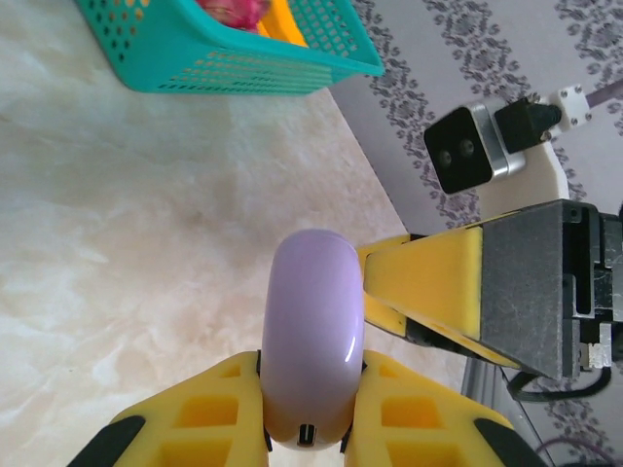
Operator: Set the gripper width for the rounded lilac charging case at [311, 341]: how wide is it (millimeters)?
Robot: 19 mm
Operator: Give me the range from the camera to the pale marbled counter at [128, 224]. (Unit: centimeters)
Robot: 24.4 cm
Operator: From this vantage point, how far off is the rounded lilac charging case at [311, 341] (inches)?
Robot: 2.7 in
